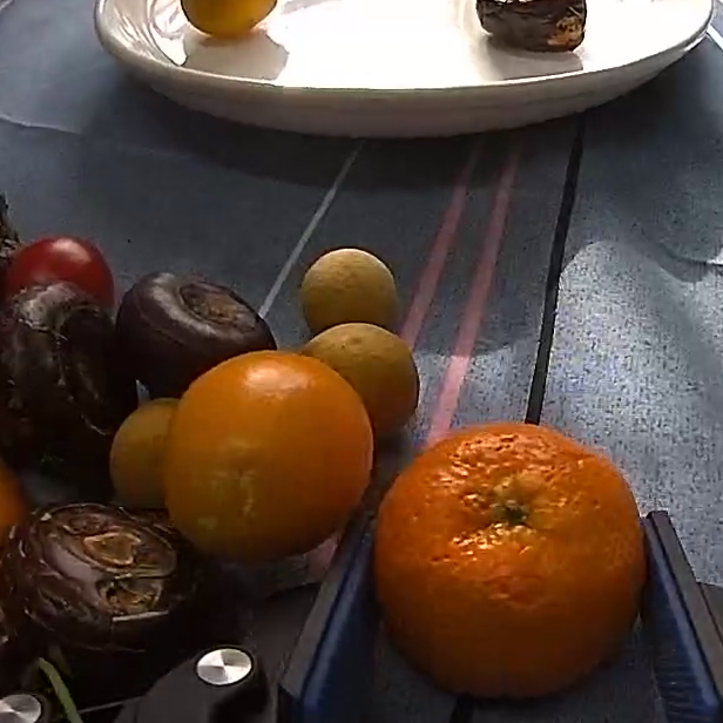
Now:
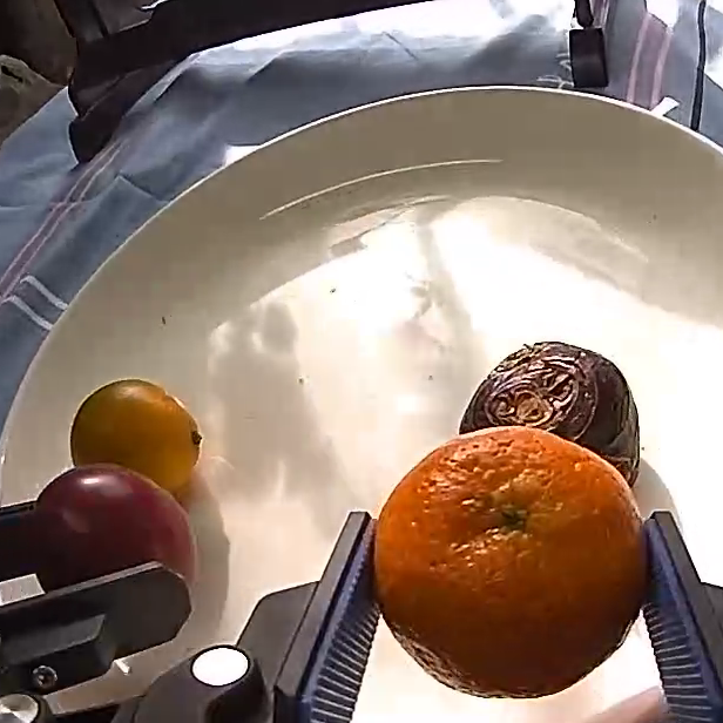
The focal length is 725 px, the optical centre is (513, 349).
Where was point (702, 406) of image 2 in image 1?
[622, 29]
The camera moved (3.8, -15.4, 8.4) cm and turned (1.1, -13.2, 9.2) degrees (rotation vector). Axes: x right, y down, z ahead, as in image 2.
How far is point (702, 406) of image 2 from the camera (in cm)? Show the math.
In image 1: (622, 29)
Lens distortion: too large to triangulate
Depth by eye: about 18.4 cm
